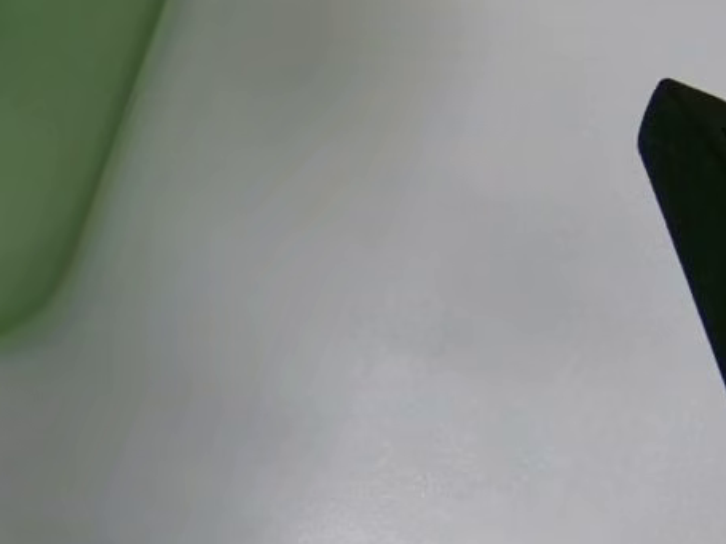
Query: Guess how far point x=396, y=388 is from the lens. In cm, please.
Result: Point x=396, y=388 is at a depth of 27.4 cm.
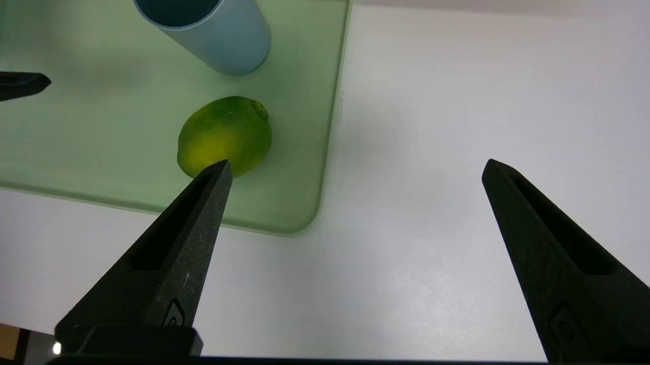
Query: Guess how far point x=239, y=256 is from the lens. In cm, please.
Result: Point x=239, y=256 is at a depth of 31.6 cm.
